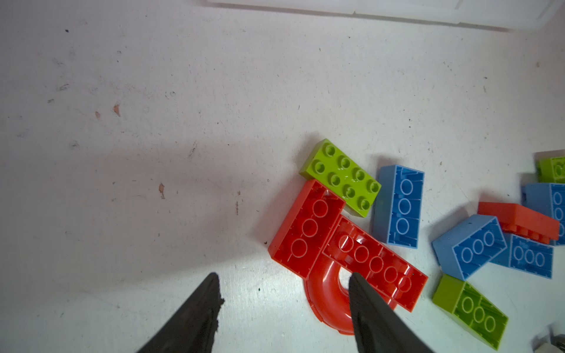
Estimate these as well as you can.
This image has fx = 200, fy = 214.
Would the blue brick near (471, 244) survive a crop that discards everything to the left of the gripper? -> yes
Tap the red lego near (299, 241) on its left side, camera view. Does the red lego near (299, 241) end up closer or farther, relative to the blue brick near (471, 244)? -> closer
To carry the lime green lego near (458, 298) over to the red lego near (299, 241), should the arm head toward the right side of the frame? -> no
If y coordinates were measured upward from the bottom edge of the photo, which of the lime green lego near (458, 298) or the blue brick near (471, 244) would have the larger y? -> the blue brick
